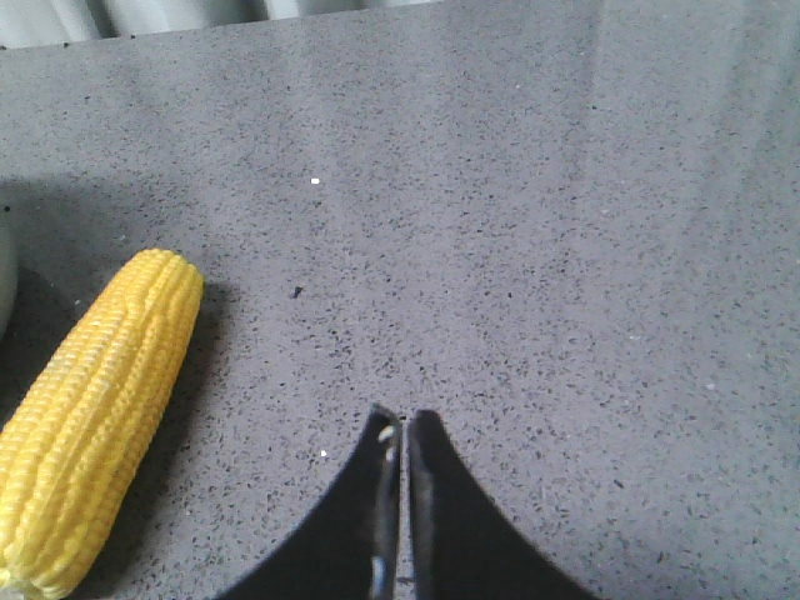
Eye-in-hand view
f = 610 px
How big is the sideways gap from the hand to the corn at (76, 438), and which way?
Left 119 mm

Teleop check — nudging the hand 200 mm forward, would it still be short of the corn at (76, 438)? (yes/no)
No

